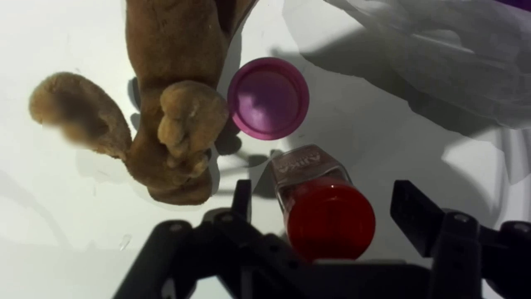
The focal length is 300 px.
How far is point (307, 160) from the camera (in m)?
0.19
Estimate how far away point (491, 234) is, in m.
0.12
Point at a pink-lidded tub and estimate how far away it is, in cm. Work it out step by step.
Pixel: (269, 98)
Opposite edges: (262, 58), (275, 139)
Span in pixels = sqrt((275 - 262)^2 + (139 - 58)^2) = 82 px
Real span: about 5.0 cm
Depth = focal length * real span / span in pixels = 300 * 5.0 / 82 = 18.3 cm
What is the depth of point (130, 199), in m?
0.24
